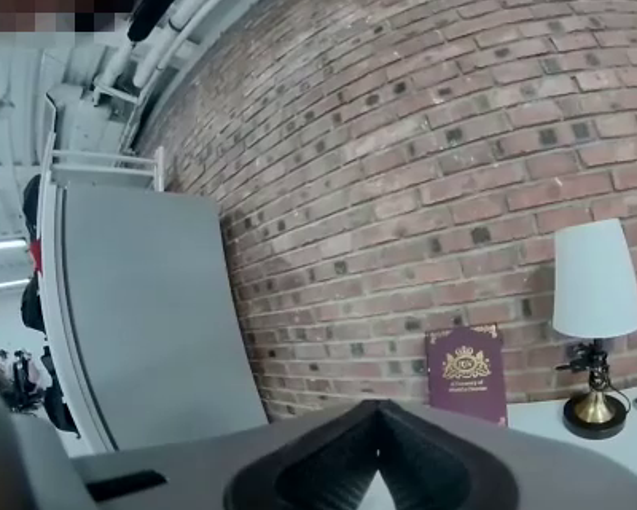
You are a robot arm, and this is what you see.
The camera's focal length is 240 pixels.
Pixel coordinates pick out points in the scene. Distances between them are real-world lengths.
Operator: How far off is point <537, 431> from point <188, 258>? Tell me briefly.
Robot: Somewhere around 1.009m.
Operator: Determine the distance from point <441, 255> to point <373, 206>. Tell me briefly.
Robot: Approximately 0.209m.
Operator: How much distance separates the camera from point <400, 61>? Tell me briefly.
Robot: Somewhere near 0.526m.
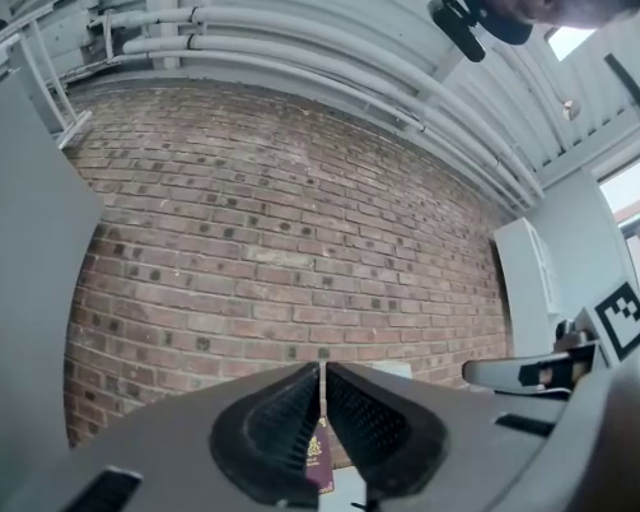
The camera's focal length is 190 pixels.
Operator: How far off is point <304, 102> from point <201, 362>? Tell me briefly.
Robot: Somewhere around 1.383m.
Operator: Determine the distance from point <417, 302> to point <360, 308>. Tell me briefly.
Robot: Approximately 0.291m.
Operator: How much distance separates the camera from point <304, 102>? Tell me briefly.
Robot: Somewhere near 1.004m.
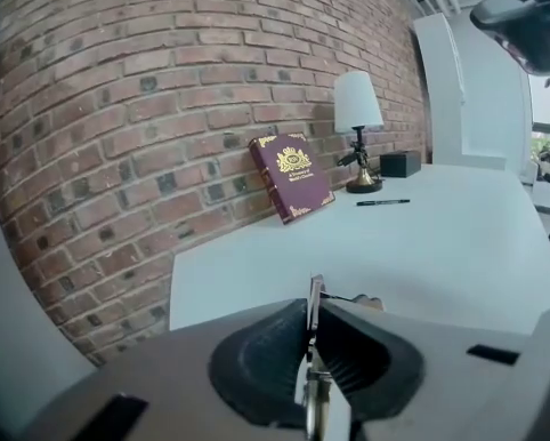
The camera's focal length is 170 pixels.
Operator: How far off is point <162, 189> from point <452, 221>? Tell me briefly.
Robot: Somewhere around 0.626m.
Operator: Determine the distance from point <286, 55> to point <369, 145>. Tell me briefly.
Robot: Approximately 0.505m.
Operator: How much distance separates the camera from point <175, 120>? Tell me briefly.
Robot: Somewhere near 0.339m.
